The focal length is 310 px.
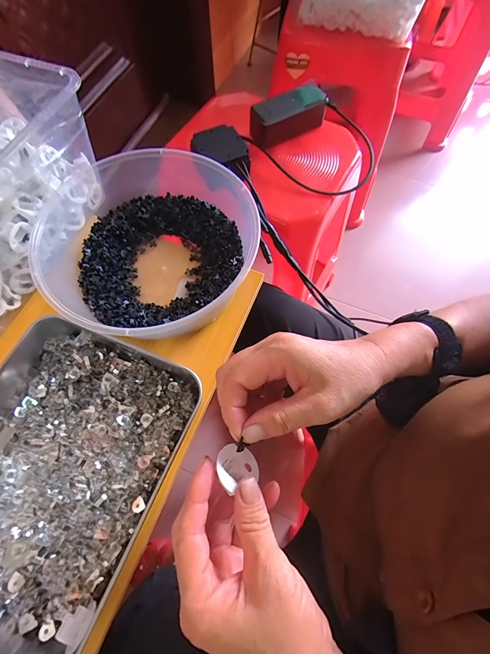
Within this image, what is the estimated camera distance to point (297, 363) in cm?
19.9

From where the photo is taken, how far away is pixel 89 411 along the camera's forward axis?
1.081 ft

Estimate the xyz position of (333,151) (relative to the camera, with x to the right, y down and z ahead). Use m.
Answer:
(0.166, -0.330, 0.580)

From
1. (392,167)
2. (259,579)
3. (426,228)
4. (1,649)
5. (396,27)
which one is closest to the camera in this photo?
(259,579)

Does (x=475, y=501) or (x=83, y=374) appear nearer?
(x=475, y=501)

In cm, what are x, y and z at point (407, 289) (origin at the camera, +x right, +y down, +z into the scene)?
(90.9, -20.8, 173.0)

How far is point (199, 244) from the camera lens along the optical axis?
40.9cm

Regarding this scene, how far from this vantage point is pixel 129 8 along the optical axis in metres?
1.081

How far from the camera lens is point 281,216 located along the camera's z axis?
49.5cm

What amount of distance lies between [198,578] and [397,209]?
151.4cm

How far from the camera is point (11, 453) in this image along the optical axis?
0.314 metres

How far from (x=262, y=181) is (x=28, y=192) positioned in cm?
33.5

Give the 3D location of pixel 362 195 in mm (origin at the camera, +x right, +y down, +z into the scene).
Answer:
(398, -445, 1043)

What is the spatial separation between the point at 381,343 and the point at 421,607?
156 millimetres

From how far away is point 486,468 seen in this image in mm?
175

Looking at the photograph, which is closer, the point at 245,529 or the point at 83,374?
the point at 245,529

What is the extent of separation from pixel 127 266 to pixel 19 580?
32.7cm

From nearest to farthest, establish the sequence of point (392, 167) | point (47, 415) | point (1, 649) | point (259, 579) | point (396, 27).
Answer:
point (259, 579) < point (1, 649) < point (47, 415) < point (396, 27) < point (392, 167)

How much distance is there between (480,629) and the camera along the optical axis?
14.8 centimetres

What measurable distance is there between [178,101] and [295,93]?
1.085m

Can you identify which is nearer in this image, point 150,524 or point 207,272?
point 150,524

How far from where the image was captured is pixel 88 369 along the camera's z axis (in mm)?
339

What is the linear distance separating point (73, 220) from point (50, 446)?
0.287m
